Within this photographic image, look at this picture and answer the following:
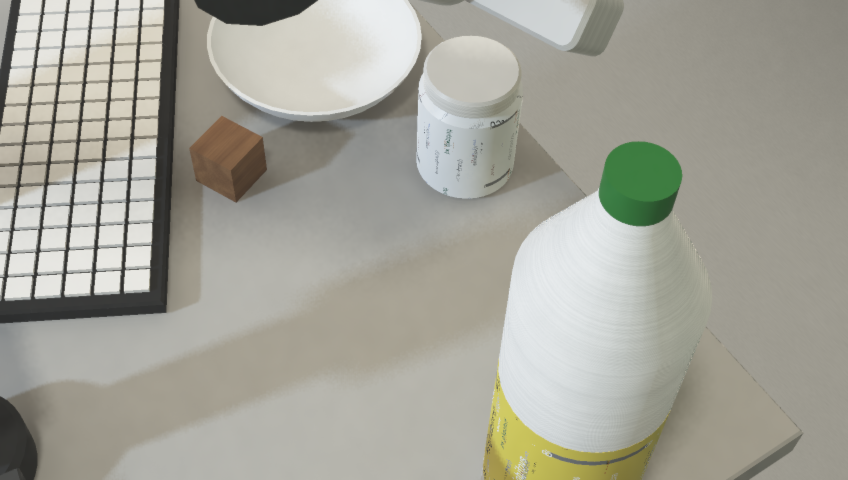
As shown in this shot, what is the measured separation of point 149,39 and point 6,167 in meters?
0.152

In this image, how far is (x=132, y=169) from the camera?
82.2 centimetres

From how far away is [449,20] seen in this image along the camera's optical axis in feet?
6.914

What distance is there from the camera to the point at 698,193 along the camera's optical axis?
6.196 ft

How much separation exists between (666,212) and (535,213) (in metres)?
0.376

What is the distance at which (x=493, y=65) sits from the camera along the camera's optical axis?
0.775 m

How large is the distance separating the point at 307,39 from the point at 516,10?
17.62 inches

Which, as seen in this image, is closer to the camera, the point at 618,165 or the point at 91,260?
the point at 618,165

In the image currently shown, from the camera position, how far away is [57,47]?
89.2cm

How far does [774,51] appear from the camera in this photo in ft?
6.831

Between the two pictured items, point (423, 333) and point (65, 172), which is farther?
point (65, 172)

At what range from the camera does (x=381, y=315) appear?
0.777 meters

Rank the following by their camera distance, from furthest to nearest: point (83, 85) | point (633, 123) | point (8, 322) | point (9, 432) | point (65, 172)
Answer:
point (633, 123) → point (83, 85) → point (65, 172) → point (8, 322) → point (9, 432)

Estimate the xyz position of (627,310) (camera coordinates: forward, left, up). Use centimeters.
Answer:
(47.7, -8.3, -2.9)

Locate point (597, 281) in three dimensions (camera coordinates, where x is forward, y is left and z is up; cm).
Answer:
(47.4, -7.0, -1.7)

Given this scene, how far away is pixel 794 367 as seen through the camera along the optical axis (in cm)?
170.3

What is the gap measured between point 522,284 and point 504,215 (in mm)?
324
